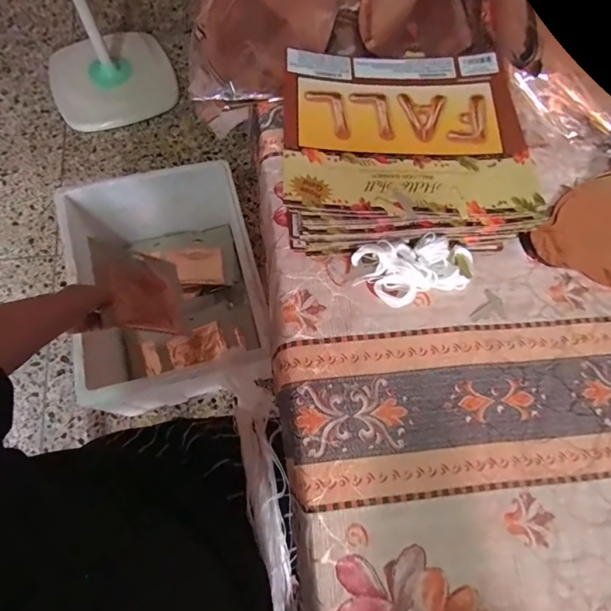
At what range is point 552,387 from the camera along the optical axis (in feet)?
1.070

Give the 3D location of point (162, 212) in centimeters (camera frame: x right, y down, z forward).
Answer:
(-32.9, -21.4, 90.4)

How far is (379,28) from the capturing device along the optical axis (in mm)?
390

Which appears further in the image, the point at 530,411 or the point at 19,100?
the point at 19,100

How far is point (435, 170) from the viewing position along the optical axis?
321 mm

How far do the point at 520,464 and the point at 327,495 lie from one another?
0.153 metres

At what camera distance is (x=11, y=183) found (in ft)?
3.610

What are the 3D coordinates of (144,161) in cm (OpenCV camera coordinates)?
(-48.4, -43.1, 118.0)

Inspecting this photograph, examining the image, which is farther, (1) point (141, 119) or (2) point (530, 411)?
(1) point (141, 119)

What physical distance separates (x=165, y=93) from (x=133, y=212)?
1.842 ft

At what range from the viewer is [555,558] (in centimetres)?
28.6

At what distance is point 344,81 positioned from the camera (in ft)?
1.139

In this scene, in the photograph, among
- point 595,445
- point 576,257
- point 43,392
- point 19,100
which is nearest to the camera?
point 595,445

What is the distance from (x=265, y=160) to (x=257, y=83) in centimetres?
7.9

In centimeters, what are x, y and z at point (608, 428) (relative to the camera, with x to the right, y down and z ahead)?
(24.5, 9.9, 31.9)

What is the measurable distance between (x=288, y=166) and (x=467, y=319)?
19.9cm

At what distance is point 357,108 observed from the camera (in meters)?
0.338

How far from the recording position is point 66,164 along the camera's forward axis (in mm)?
1140

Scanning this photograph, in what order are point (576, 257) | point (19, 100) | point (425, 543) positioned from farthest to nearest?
point (19, 100)
point (576, 257)
point (425, 543)

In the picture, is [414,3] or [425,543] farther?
[414,3]

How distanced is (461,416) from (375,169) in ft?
0.692

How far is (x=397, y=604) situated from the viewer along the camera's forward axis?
27.2 cm

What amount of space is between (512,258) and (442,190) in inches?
4.16
